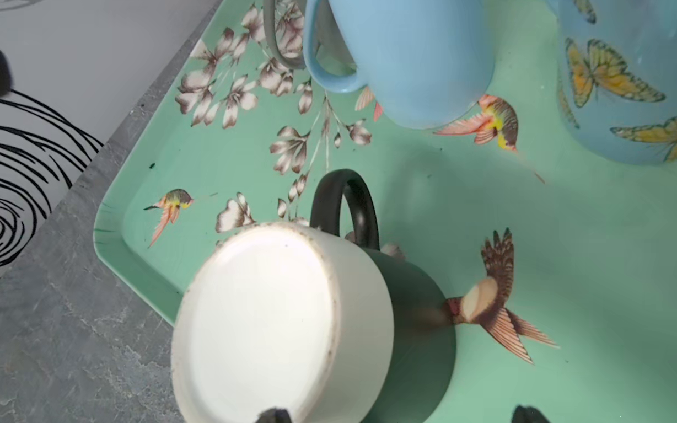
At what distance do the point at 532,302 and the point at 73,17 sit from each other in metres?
0.51

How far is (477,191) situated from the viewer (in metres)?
0.21

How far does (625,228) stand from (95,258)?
418 mm

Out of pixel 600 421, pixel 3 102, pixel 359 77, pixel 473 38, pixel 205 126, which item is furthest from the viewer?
pixel 3 102

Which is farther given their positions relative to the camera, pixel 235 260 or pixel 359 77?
pixel 359 77

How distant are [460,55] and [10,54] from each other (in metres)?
0.46

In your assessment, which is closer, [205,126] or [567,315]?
[567,315]

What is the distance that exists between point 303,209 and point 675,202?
8.48 inches

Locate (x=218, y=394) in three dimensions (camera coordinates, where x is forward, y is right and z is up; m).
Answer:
(0.125, -0.037, -0.054)

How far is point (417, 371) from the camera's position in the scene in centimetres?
14.7

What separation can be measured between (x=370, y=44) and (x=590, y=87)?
0.353 ft

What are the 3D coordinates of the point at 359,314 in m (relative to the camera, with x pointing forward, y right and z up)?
(0.118, 0.007, -0.031)

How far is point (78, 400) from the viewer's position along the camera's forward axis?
32.4cm

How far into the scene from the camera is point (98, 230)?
0.36 m

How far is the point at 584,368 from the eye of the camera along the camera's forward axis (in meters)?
0.15

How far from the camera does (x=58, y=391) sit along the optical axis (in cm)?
33.9

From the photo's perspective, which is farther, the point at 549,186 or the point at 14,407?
the point at 14,407

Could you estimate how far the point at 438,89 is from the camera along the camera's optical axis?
0.21 m

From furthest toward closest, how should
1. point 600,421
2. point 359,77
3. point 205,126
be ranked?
point 205,126 → point 359,77 → point 600,421

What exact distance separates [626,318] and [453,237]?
0.09 metres

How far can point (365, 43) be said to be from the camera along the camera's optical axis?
19.3 centimetres

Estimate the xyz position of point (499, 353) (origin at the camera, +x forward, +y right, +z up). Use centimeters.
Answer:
(17.2, 8.0, -6.6)

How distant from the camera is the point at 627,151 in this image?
0.16 m
